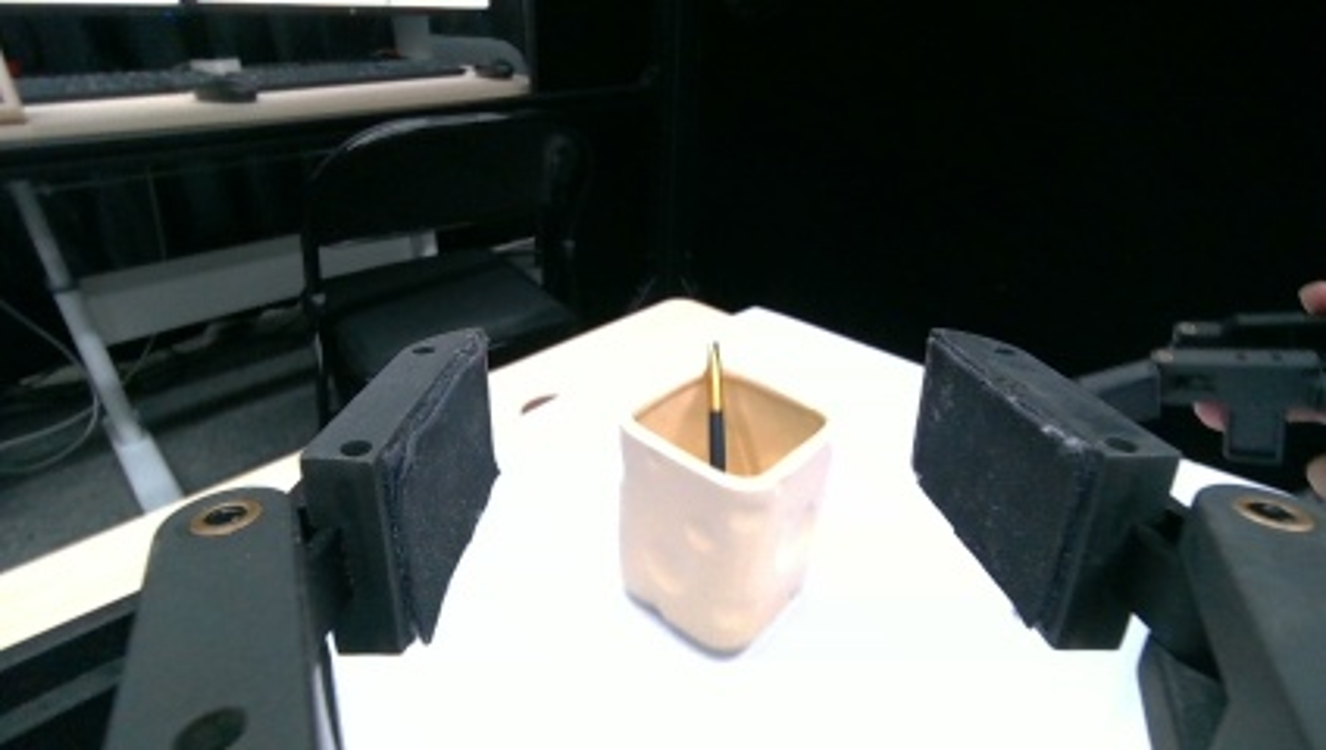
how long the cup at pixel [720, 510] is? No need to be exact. 13 cm
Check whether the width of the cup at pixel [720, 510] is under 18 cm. yes
